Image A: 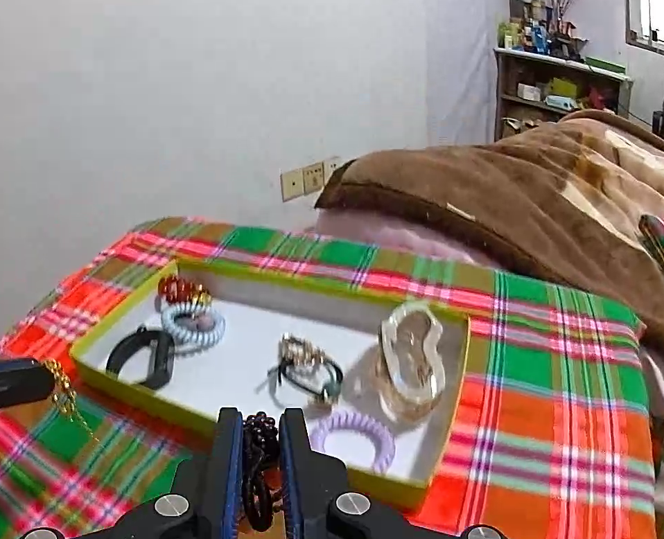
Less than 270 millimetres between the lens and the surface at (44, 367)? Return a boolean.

true

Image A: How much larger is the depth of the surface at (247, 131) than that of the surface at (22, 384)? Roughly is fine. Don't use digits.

nine hundred eighty-four millimetres

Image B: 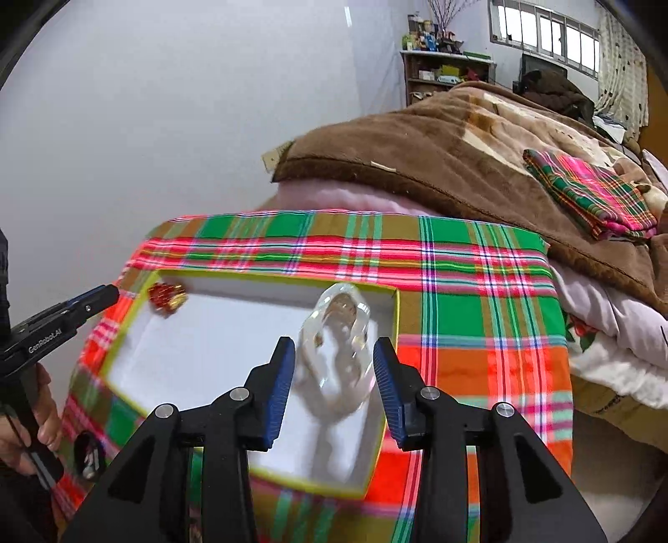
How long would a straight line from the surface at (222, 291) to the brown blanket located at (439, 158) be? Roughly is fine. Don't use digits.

three hundred eighty-four millimetres

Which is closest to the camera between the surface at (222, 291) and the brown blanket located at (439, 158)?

the surface at (222, 291)

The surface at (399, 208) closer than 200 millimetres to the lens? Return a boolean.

false

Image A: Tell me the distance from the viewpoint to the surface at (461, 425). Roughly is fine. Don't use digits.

two hundred sixty-six millimetres

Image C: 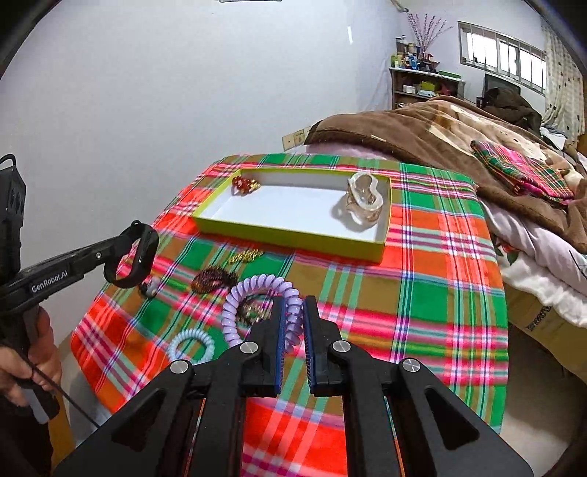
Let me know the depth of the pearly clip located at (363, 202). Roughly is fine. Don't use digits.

two hundred seventy-nine millimetres

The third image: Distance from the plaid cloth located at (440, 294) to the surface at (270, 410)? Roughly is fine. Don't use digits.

two hundred three millimetres

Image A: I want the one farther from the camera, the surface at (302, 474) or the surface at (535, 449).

the surface at (535, 449)

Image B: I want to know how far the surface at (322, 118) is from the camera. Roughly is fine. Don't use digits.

one thousand one hundred sixty-eight millimetres

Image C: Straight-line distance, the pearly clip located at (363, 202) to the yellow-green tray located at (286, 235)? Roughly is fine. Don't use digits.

one hundred nine millimetres

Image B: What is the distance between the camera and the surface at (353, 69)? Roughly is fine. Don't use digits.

one thousand one hundred thirty-seven millimetres

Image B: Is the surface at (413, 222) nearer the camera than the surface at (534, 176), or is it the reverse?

the surface at (413, 222)

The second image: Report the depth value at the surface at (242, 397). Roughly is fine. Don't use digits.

seventy-five millimetres

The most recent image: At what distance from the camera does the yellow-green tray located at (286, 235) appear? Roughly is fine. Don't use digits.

two hundred sixty-seven millimetres

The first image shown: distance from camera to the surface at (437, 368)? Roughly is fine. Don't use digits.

two hundred sixty-four millimetres

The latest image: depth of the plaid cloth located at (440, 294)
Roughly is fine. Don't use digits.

two hundred millimetres

